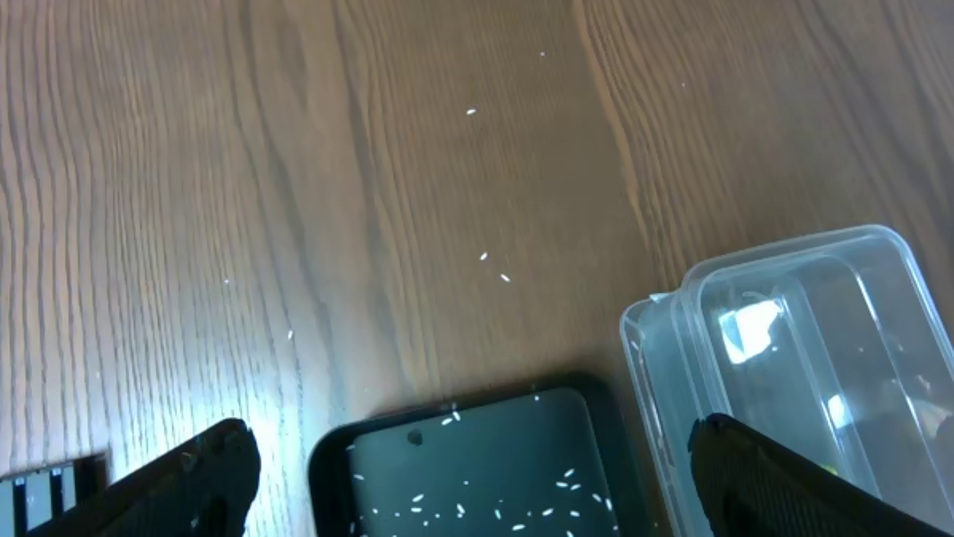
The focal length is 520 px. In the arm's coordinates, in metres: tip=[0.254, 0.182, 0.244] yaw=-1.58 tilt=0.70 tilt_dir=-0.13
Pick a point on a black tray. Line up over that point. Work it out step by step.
Black tray: pixel (475, 454)
Spot straight below the gripper: (429, 404)
Error right in the image: about 0.029 m
Error up in the image: about -0.032 m
Image right, in the arm's axes = (cos(yaw), sin(yaw)) = (cos(-1.58), sin(-1.58)) = (-0.009, -1.000)
Image up, in the arm's axes = (-sin(yaw), cos(yaw)) = (1.000, -0.009)
Move = error right * image right + error up * image up = 0.029 * (-0.009, -1.000) + (-0.032) * (1.000, -0.009) = (-0.032, -0.029) m
New position = tip + move = (0.254, 0.182) + (-0.032, -0.029) = (0.222, 0.153) m
Distance to move = sqrt((-0.032)^2 + (-0.029)^2) = 0.043 m
Lined up to begin with (within 0.02 m)? 0.043 >= 0.02, so no
